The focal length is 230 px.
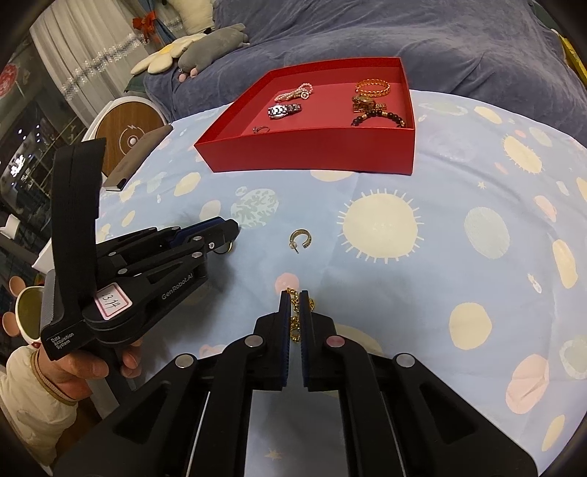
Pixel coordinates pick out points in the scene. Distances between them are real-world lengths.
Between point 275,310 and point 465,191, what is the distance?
192mm

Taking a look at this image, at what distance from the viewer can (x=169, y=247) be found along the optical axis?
0.166 metres

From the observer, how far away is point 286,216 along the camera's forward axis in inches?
7.89

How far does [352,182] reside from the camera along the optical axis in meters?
0.199

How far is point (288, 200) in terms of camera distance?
0.210 meters

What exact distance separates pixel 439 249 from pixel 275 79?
1.312ft

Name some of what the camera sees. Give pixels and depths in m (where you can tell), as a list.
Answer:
- brown notebook (139, 154): 0.421 m
- gold chain (295, 323)
- round wooden side table (128, 132): 0.829 m

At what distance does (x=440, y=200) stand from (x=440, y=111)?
16.6cm

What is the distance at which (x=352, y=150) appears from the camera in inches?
7.23

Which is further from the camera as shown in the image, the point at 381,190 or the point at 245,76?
the point at 245,76

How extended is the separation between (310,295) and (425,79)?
751 millimetres

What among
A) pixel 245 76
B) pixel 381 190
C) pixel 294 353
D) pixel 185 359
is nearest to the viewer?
pixel 185 359

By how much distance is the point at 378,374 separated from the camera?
65mm

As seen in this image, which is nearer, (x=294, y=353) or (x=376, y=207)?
(x=294, y=353)

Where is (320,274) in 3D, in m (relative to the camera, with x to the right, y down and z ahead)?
(0.019, 0.027, 0.162)

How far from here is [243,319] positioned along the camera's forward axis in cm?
16.0

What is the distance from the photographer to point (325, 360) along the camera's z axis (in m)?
0.073

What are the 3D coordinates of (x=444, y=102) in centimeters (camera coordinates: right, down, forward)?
(21.8, -19.6, 22.9)
